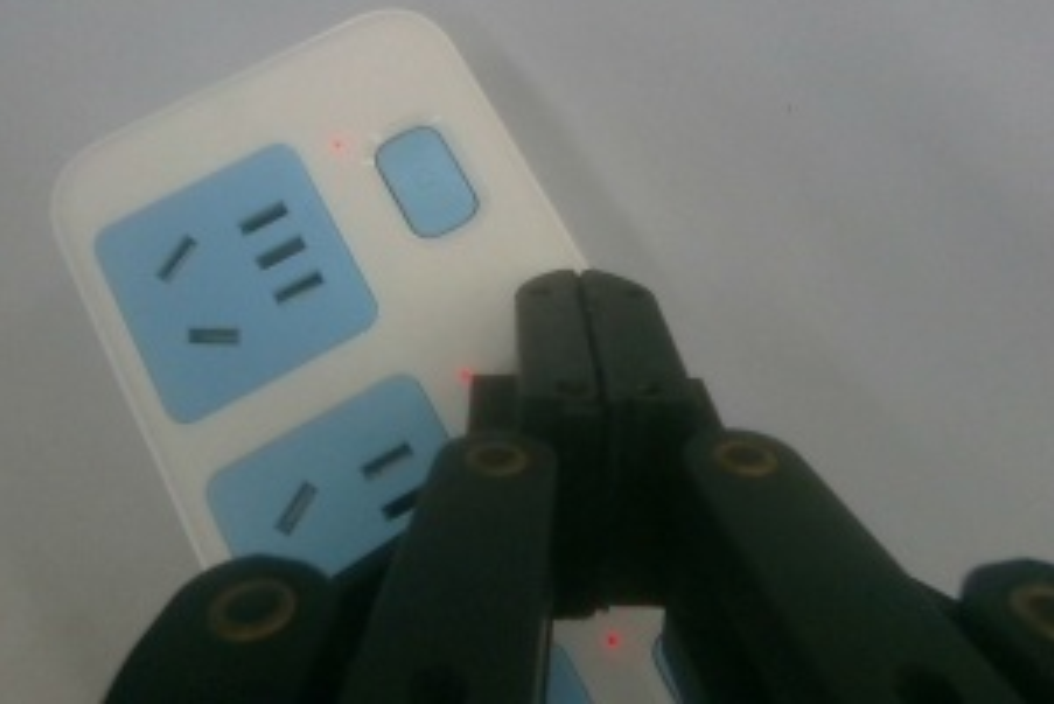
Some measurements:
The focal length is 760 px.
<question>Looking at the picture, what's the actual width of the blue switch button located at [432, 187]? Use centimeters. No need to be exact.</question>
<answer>1 centimeter</answer>
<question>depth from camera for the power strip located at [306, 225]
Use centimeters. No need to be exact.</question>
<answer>12 centimeters</answer>
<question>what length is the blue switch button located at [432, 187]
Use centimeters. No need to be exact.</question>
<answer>2 centimeters</answer>
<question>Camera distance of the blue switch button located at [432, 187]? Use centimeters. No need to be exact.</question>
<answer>12 centimeters</answer>
